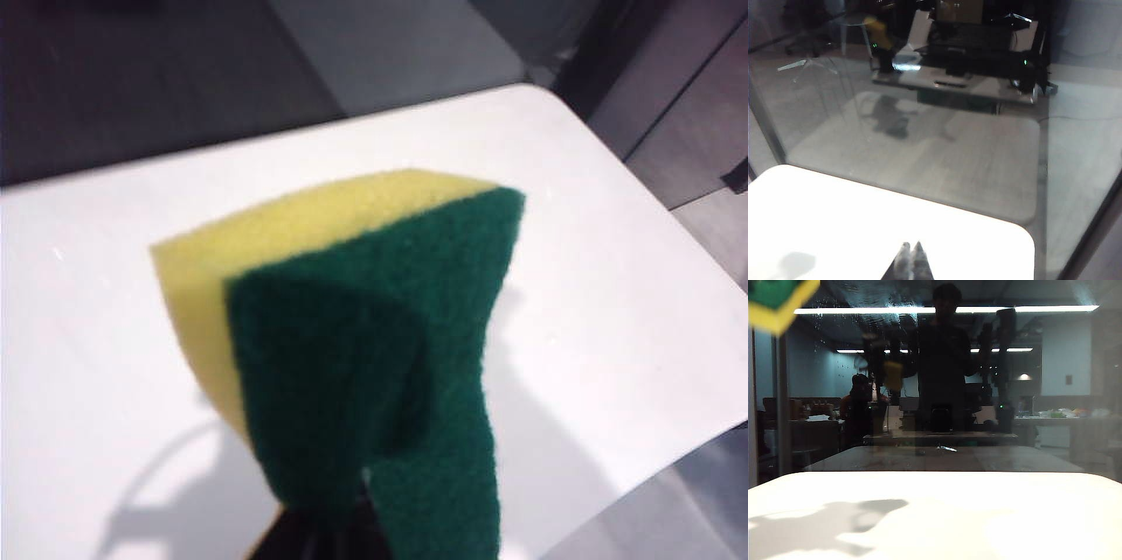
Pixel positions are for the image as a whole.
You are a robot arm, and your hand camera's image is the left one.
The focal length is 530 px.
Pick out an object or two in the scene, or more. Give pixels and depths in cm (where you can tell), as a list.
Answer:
- table (94, 350): 37.4 cm
- sponge (362, 350)

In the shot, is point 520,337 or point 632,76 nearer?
point 520,337

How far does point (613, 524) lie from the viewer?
3.818 feet

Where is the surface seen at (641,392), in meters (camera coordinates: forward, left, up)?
(0.470, -0.227, -0.098)

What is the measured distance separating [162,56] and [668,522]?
1.335 m

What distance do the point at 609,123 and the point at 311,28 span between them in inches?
21.46

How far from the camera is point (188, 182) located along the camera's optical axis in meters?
0.475

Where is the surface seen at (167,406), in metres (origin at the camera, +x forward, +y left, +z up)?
(0.367, 0.149, -0.086)

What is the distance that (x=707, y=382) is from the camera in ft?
1.619

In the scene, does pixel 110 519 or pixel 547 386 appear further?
pixel 547 386

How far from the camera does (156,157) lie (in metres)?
0.481

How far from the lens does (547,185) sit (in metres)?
0.591

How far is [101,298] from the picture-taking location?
39.6cm

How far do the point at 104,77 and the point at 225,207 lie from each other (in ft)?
0.432

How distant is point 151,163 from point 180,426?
0.798 ft

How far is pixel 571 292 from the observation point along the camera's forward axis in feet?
1.692

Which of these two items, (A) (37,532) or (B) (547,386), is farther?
(B) (547,386)

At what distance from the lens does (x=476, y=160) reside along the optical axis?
587mm
